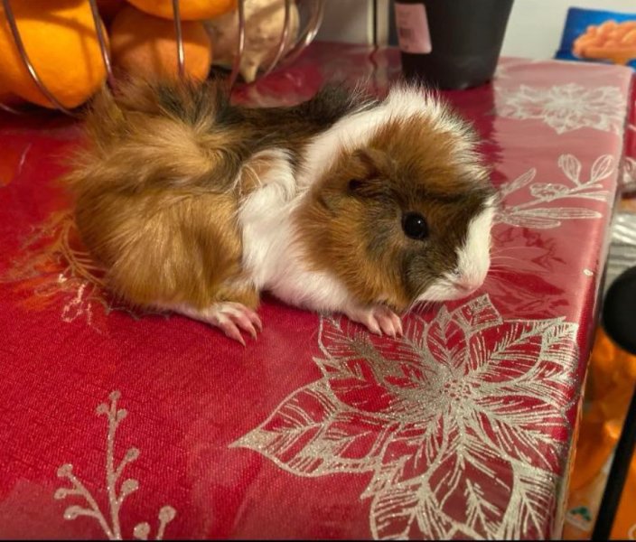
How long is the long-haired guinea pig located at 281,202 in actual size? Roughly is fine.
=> ~184 millimeters
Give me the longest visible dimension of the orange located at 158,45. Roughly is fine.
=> ~64 millimeters
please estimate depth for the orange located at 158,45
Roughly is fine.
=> ~561 millimeters
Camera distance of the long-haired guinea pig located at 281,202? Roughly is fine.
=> ~396 millimeters
